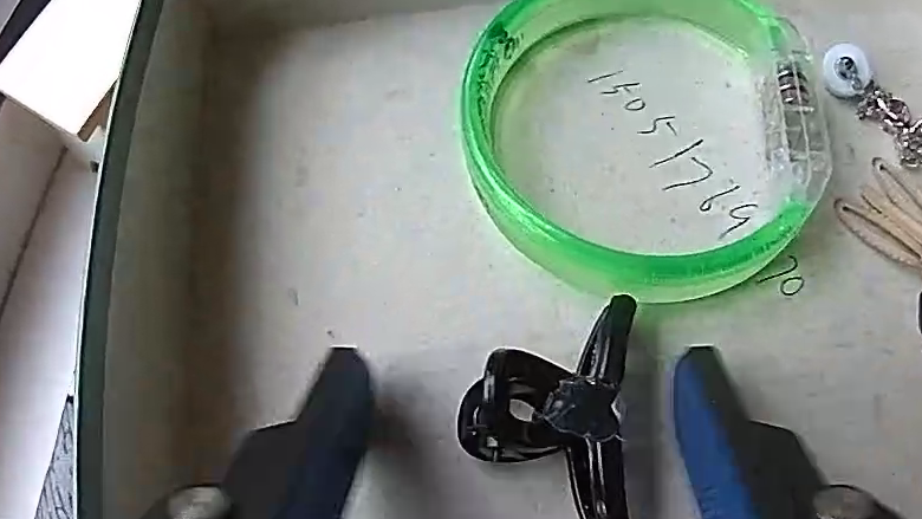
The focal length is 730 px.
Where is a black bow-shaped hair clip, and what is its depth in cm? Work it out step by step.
Position in the image: (530, 406)
Opposite edges: (457, 420), (619, 423)
Size in pixels = √((619 − 457)² + (423 − 420)²) = 162 px
Real size ≈ 2.7 cm
Distance from the camera = focal length × real size ÷ size in pixels = 730 × 2.7 ÷ 162 = 12.2 cm
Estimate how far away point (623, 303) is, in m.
0.12
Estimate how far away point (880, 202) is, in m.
0.14
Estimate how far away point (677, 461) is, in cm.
12.1
